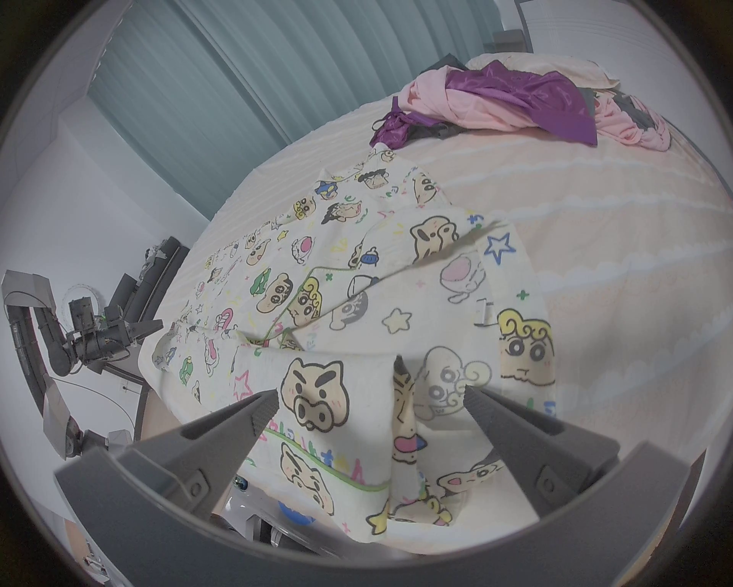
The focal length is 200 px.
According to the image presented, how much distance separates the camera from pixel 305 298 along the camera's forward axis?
0.617 ft

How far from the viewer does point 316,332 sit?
16.7cm

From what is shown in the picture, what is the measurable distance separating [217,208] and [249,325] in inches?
95.77

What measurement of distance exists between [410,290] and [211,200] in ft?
8.267

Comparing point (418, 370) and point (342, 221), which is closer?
point (418, 370)

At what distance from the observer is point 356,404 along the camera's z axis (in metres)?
0.087

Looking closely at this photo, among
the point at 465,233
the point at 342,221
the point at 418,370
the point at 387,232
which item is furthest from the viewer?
the point at 342,221

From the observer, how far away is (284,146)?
128.9cm

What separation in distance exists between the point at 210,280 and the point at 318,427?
0.454 meters

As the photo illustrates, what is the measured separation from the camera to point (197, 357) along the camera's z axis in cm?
22.6

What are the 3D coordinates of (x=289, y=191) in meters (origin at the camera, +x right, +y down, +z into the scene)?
(-0.184, -0.247, 0.427)

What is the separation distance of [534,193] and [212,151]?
7.221ft

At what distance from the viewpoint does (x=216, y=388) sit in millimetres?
177

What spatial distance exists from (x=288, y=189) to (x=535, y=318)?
1.744ft

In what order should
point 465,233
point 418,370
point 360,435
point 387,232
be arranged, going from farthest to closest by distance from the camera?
point 387,232 > point 465,233 > point 418,370 > point 360,435

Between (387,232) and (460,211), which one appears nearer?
(460,211)

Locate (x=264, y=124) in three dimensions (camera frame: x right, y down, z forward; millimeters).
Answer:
(-776, -1292, 1118)

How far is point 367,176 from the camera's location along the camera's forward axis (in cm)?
26.5

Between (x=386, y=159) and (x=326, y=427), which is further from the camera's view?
(x=386, y=159)

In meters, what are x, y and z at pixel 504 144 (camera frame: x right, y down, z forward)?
(0.194, -0.208, 0.198)

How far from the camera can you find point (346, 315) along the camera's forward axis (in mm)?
165

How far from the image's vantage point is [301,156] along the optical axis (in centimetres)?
62.8

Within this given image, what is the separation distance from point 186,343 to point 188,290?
11.40 inches
